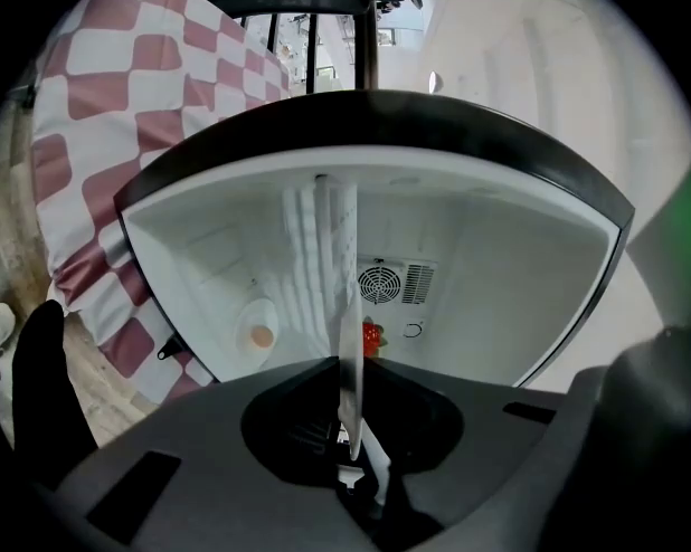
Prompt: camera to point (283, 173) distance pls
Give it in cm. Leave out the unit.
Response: 6.8

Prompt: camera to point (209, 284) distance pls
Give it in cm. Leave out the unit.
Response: 21.4

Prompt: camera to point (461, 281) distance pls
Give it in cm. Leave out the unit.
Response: 23.7

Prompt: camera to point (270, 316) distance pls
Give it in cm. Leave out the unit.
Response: 34.9

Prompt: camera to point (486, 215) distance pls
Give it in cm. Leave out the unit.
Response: 17.3

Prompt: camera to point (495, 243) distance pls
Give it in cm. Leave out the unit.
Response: 15.9

